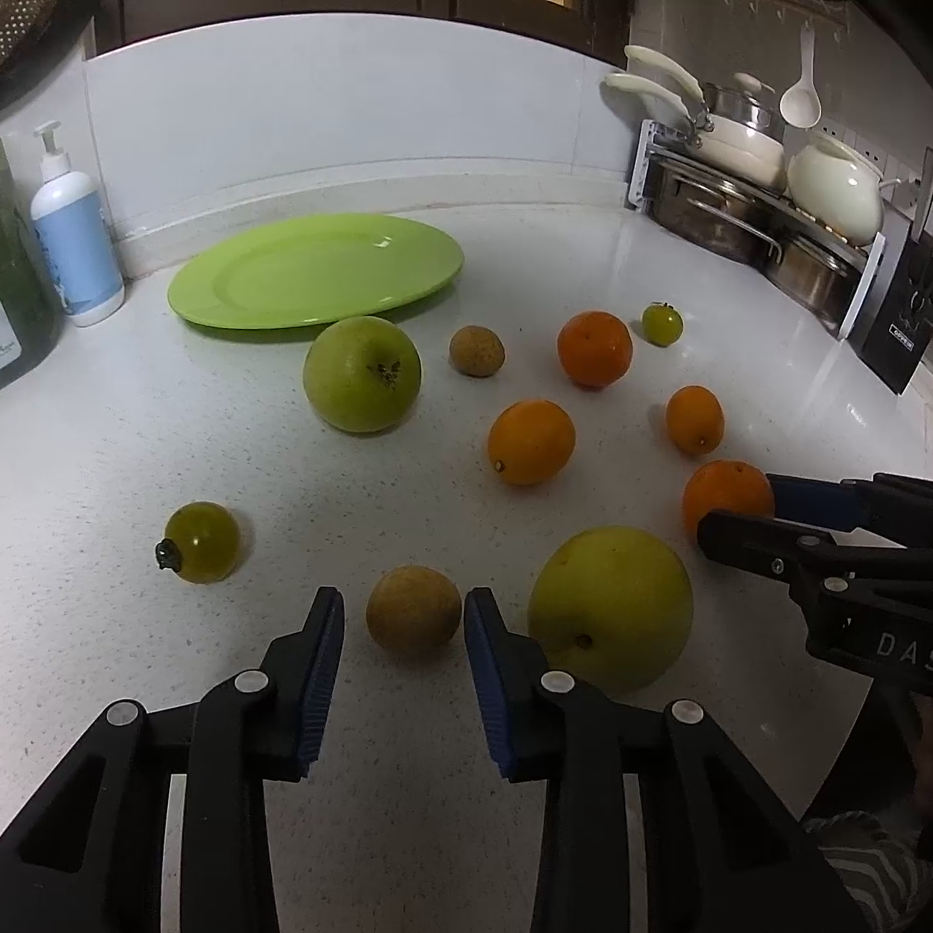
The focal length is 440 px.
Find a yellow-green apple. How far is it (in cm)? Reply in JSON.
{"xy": [610, 607], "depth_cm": 9.8}
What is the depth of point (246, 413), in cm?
20.7
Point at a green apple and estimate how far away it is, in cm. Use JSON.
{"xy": [363, 374], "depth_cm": 16.5}
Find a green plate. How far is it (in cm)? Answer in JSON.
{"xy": [315, 269], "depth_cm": 30.8}
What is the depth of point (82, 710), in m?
0.11
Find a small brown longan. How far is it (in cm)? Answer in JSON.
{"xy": [414, 611], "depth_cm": 11.7}
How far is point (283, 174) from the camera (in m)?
0.36
